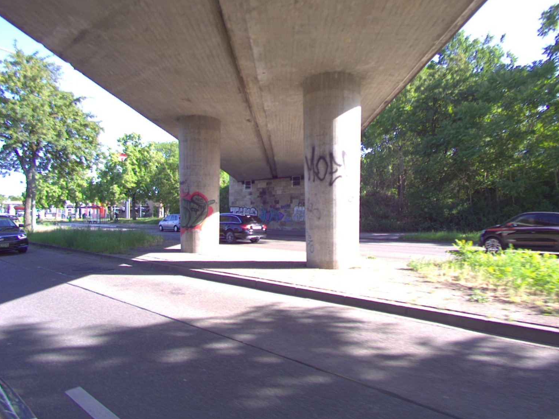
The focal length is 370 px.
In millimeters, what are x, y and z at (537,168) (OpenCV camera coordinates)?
(17580, -2727, 24451)

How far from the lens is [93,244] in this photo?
1350cm

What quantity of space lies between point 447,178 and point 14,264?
82.4ft

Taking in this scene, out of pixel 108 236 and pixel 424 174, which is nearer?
pixel 108 236

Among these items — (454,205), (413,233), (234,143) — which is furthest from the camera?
(454,205)

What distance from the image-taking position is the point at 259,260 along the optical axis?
963 cm

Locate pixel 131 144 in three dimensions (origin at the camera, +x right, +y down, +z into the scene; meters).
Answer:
(-22.43, -9.67, 56.66)

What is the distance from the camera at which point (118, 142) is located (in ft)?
185

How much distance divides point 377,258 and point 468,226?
17650 millimetres

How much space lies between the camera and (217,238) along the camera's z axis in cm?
1221

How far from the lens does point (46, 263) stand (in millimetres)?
11061

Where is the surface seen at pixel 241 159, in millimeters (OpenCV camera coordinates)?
(-2162, -2803, 21070)

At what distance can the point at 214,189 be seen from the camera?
12013 millimetres

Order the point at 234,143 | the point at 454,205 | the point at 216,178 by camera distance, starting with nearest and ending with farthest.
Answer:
1. the point at 216,178
2. the point at 234,143
3. the point at 454,205

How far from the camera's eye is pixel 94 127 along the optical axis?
900 inches

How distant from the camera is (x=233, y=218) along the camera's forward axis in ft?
59.1

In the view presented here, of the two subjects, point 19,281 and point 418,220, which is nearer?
point 19,281

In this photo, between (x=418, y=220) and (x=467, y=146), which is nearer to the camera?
(x=467, y=146)

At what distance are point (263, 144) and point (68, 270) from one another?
34.8ft

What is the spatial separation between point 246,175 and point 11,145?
15.6 m

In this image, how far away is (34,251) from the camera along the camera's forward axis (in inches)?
586

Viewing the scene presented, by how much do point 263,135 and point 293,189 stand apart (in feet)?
49.3

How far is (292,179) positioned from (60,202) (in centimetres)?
5797
